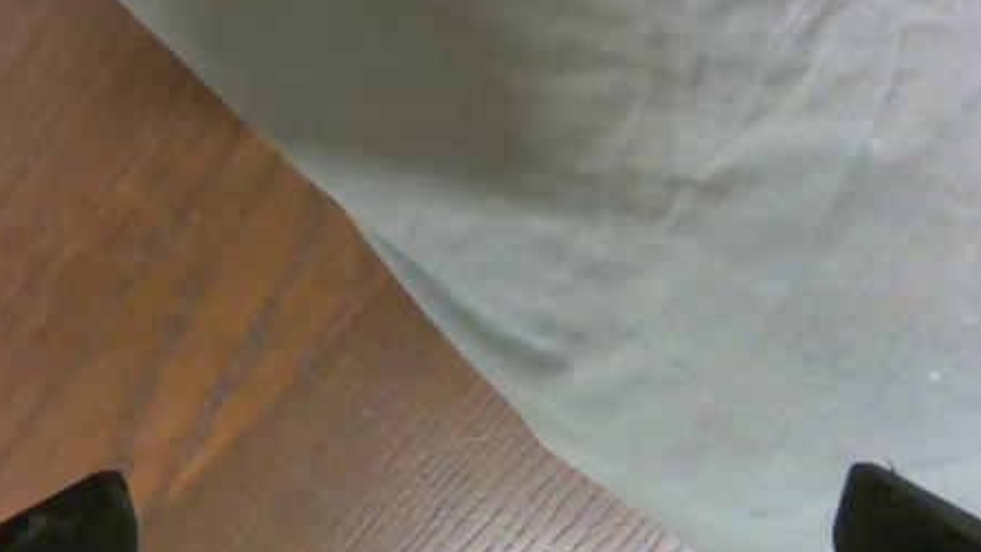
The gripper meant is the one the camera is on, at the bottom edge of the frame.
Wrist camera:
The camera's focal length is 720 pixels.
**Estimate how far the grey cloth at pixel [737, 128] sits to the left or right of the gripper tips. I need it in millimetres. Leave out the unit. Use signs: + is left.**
-66

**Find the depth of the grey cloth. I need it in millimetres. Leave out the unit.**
185

